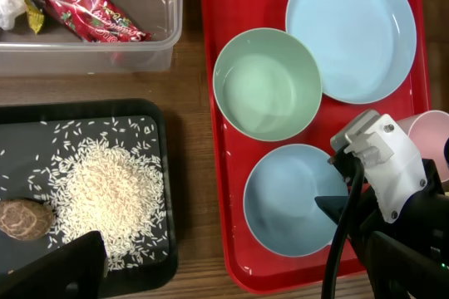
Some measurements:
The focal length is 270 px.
Prompt: Could you estimate how far the red snack wrapper at (91,17) is from the fingertips of the gripper (cm)? Roughly is fine. Reply in plain English.
Response: The separation between the fingertips and the red snack wrapper at (91,17) measures 27 centimetres.

Prompt: Could you estimate how far the black tray at (7,253) is from the fingertips of the gripper (cm)? Roughly is fine. Reply in plain English.
Response: The separation between the fingertips and the black tray at (7,253) measures 29 centimetres.

Prompt: Could you estimate how far the blue bowl at (293,177) is from the fingertips of the gripper (cm)? Roughly is fine. Reply in plain English.
Response: The separation between the fingertips and the blue bowl at (293,177) measures 24 centimetres.

